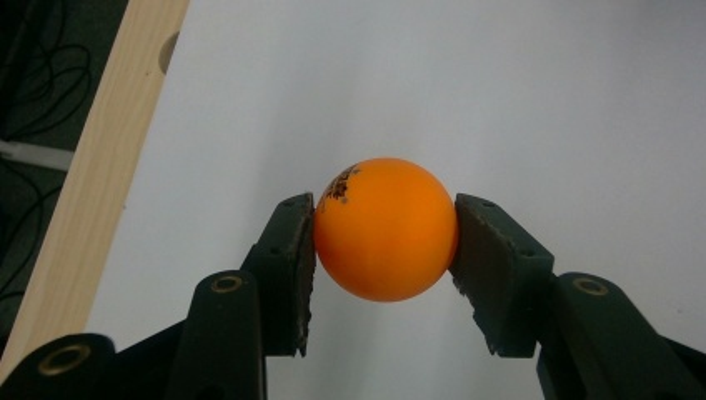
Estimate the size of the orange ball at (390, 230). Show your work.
Physical size ≈ 3.4 cm
Endpoints: (313, 230), (457, 230)
Apparent size = 457 - 313 = 144 px
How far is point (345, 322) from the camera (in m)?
0.230
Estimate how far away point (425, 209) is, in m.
0.080
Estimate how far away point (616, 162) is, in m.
0.211
